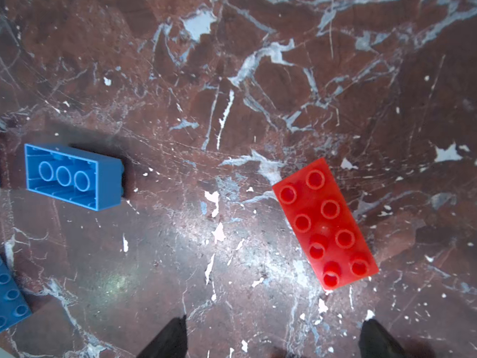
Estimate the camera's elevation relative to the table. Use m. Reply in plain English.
It's 0.15 metres up.
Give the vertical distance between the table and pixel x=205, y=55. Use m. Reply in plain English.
Its height is 0.00 metres.
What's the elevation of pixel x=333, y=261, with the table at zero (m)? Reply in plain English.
It's 0.02 metres up.
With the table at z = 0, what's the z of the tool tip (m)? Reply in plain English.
The drop is 0.07 metres.
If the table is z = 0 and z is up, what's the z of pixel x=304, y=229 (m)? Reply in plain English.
Its height is 0.02 metres.
